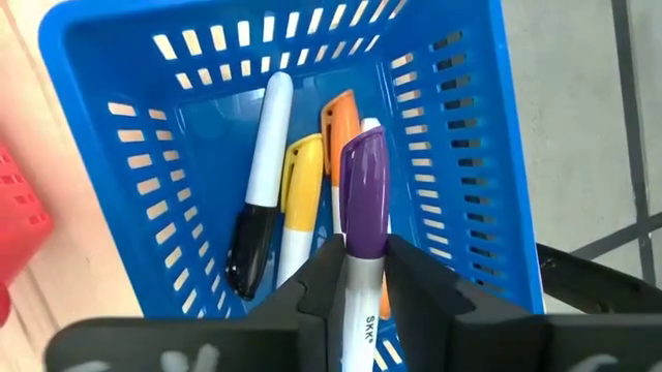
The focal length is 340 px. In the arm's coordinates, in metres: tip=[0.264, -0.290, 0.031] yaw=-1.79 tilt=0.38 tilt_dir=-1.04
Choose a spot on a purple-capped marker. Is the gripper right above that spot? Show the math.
Purple-capped marker: at (361, 196)
Going straight down, the gripper lands at: (364, 244)
Error right in the image ≈ -0.005 m
Error up in the image ≈ 0.017 m
Image right, in the arm's axes = (cos(yaw), sin(yaw)) = (cos(-1.79), sin(-1.79)) = (-0.217, -0.976)
Image up, in the arm's axes = (-sin(yaw), cos(yaw)) = (0.976, -0.217)
Move = error right × image right + error up × image up = -0.005 × (-0.217, -0.976) + 0.017 × (0.976, -0.217) = (0.018, 0.001) m
New position = tip + move = (0.264, -0.290) + (0.018, 0.001) = (0.282, -0.289) m
Length of the move = √(0.018² + 0.001²) = 0.018 m
Lined up (within 0.02 m)? 0.018 < 0.02, so yes
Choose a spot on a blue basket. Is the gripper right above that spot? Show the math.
Blue basket: at (471, 134)
Going straight down, the gripper lands at: (364, 244)
Error right in the image ≈ 0.040 m
Error up in the image ≈ 0.036 m
Image right, in the arm's axes = (cos(yaw), sin(yaw)) = (cos(-1.79), sin(-1.79)) = (-0.217, -0.976)
Image up, in the arm's axes = (-sin(yaw), cos(yaw)) = (0.976, -0.217)
Move = error right × image right + error up × image up = 0.040 × (-0.217, -0.976) + 0.036 × (0.976, -0.217) = (0.026, -0.047) m
New position = tip + move = (0.264, -0.290) + (0.026, -0.047) = (0.290, -0.337) m
Length of the move = √(0.026² + (-0.047)²) = 0.054 m
Lined up (within 0.02 m)? 0.054 ≥ 0.02, so no
